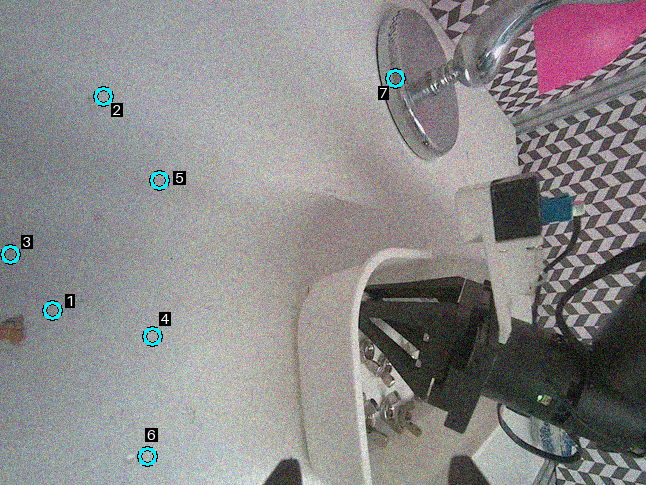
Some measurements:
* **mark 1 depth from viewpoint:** 0.144 metres
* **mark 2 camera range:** 0.173 metres
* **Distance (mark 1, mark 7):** 0.332 metres
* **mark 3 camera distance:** 0.140 metres
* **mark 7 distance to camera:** 0.347 metres
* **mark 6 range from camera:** 0.155 metres
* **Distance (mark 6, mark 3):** 0.099 metres
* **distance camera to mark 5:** 0.183 metres
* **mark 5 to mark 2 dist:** 0.041 metres
